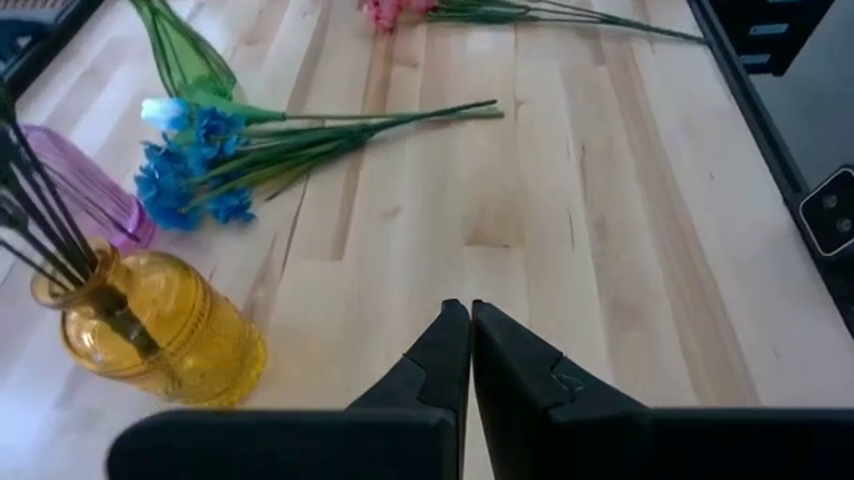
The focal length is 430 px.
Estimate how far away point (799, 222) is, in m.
0.289
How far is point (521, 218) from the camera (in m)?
0.322
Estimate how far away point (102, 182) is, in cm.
31.7
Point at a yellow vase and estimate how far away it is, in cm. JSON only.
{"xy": [170, 342], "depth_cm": 20.8}
